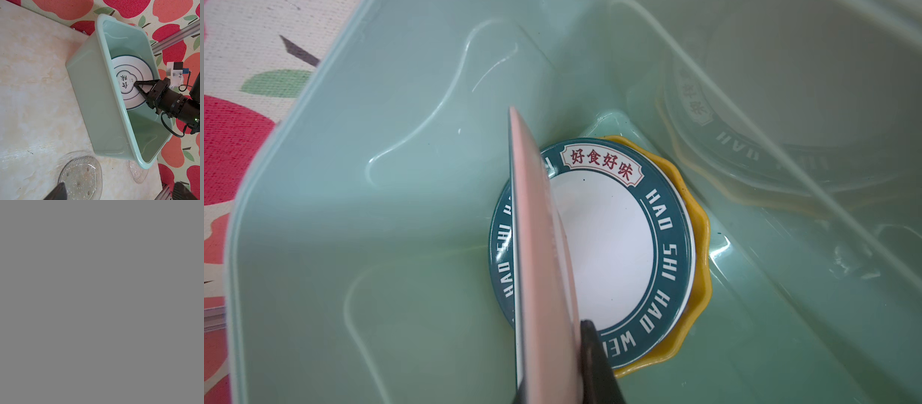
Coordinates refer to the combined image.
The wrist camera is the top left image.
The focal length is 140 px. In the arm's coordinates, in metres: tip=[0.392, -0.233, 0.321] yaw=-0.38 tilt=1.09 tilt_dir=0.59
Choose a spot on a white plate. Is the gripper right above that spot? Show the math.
White plate: pixel (129, 71)
Spot straight below the gripper: (10, 172)
Offset right in the picture ≈ 0.236 m
Offset up in the picture ≈ 0.288 m
Picture right, in the arm's axes = (cos(yaw), sin(yaw)) = (cos(-0.38), sin(-0.38)) = (0.929, -0.371)
Picture up, in the arm's axes = (-sin(yaw), cos(yaw)) = (0.371, 0.929)
Move = offset right × picture right + offset up × picture up = 0.236 × (0.929, -0.371) + 0.288 × (0.371, 0.929) = (0.326, 0.180) m
New position = tip + move = (0.392, -0.233) + (0.326, 0.180) = (0.718, -0.053) m
Distance to move = √(0.326² + 0.180²) = 0.372 m
Lined up (within 0.02 m)? 0.372 ≥ 0.02, so no
